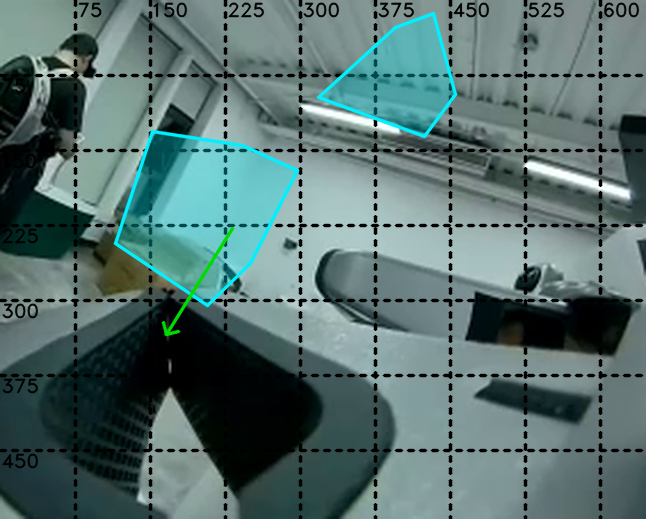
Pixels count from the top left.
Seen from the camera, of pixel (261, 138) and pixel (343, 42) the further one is pixel (261, 138).
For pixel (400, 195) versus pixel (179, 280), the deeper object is pixel (400, 195).
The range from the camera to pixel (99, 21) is 2.22 m.
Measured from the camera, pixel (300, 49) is 3.15 m away.
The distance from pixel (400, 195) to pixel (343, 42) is 2.46 m.
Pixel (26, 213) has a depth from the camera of 1.95 m.
